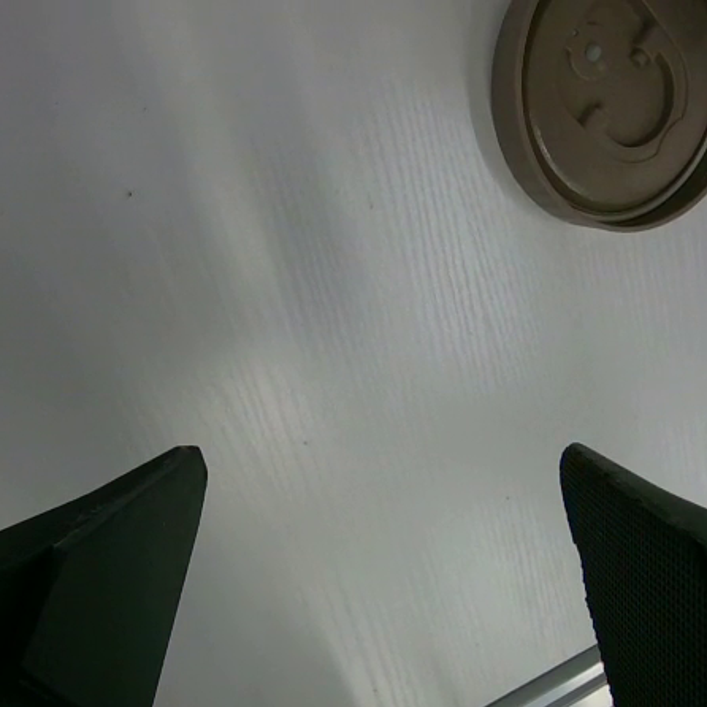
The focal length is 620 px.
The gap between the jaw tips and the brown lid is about 7.7 in.
